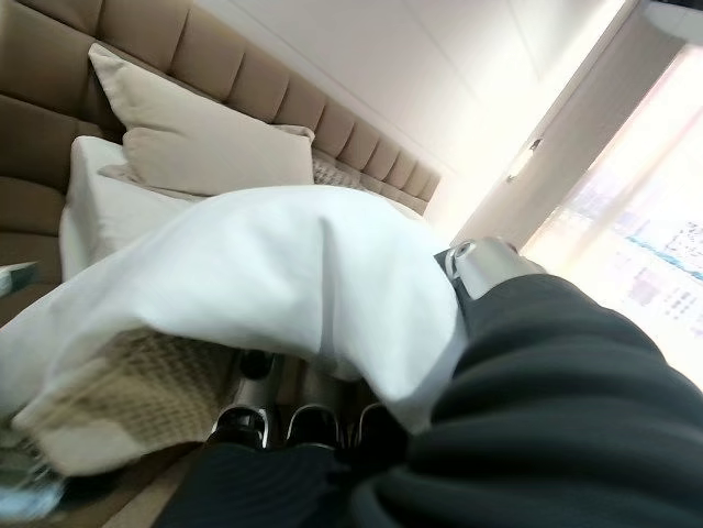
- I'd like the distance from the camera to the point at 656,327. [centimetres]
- ~248.1 centimetres
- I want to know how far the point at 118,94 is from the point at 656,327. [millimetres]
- ~3364 millimetres
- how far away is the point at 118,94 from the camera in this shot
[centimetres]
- ~89.0 centimetres
